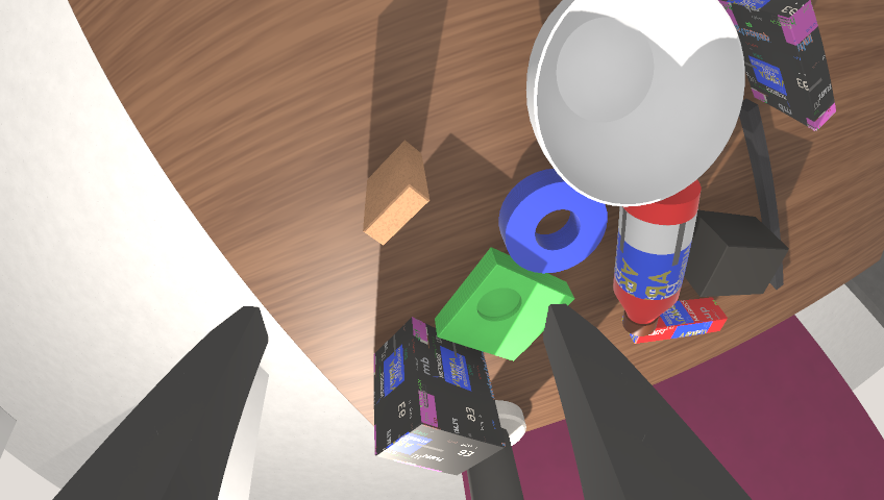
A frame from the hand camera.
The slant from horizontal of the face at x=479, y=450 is 0°.
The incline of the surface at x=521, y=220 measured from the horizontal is 0°.
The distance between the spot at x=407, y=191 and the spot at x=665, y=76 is 174 mm.
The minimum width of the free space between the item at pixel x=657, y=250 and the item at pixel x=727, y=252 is 11 mm.
